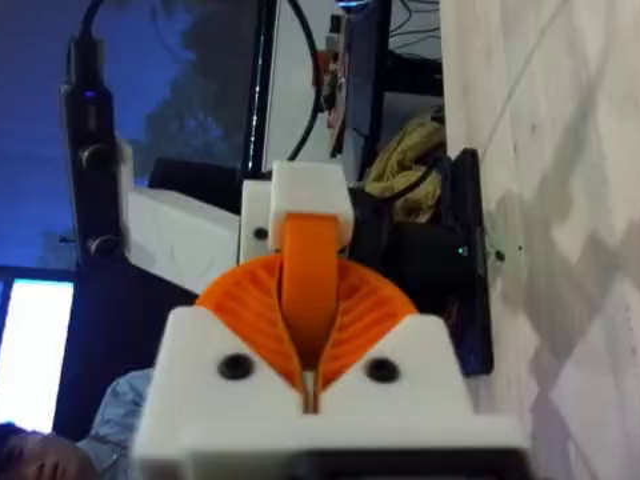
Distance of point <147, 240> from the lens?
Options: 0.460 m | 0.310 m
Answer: 0.310 m
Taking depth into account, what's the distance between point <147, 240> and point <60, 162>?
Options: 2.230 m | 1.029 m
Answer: 2.230 m
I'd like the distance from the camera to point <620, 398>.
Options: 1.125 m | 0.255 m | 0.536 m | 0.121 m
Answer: 0.255 m
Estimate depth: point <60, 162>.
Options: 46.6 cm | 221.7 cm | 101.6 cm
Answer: 221.7 cm
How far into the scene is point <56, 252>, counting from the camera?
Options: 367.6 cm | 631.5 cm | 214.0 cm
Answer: 214.0 cm
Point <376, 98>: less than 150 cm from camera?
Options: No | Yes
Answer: Yes
